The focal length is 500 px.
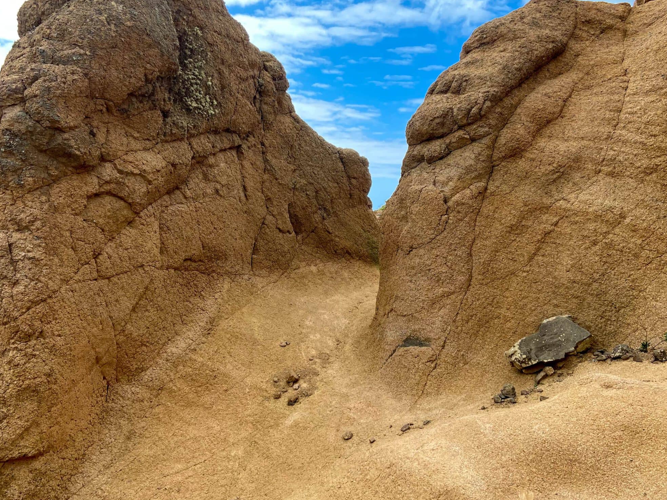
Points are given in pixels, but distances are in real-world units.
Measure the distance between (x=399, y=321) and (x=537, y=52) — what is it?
500 cm

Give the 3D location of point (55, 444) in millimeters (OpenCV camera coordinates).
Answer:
(-3491, 2433, 6446)

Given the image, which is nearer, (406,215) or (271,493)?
(271,493)

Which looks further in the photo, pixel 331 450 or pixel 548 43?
pixel 548 43

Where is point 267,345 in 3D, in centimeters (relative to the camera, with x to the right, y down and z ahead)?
(-114, 166, 884)

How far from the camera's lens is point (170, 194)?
8.62 m

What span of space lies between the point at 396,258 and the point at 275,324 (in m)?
2.60

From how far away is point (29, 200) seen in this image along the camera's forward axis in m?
6.73

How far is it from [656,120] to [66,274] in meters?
8.41

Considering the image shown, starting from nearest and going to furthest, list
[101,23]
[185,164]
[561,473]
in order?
[561,473] → [101,23] → [185,164]

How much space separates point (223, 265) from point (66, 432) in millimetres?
3815

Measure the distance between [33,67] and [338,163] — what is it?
24.1 ft

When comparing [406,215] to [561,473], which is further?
[406,215]

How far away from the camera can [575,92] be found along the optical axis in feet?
26.2

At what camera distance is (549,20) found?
8.44 metres

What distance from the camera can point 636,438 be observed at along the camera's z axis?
174 inches

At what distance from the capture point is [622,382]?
16.8 feet

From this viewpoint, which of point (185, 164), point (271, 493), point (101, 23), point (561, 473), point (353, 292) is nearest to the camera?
point (561, 473)

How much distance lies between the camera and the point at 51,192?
6.92m

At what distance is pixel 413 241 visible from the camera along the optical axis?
822 cm

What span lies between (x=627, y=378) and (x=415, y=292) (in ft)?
10.6

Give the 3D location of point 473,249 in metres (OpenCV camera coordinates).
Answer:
(2.12, -0.02, 7.59)

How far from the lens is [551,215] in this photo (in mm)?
7209
